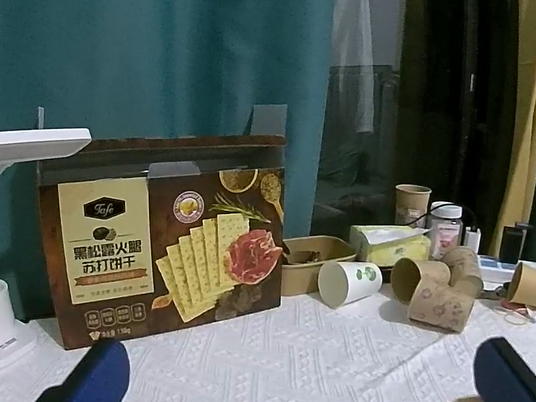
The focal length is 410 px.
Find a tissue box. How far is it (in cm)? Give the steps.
Location: (377, 243)
Edge pixels: (351, 246), (429, 246)
Span in pixels = 429 - 351 = 78 px
Actual span ≈ 13.9 cm
Distance = focal length · actual span / span in pixels = 410 · 13.9 / 78 = 73.1 cm
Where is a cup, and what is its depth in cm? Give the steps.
Location: (343, 279)
Edge pixels: (318, 284), (381, 284)
Span in pixels = 381 - 318 = 63 px
Actual span ≈ 10.0 cm
Distance = focal length · actual span / span in pixels = 410 · 10.0 / 63 = 65.1 cm
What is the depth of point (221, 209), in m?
0.53
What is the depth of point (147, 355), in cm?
46.8
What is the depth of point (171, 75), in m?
0.57
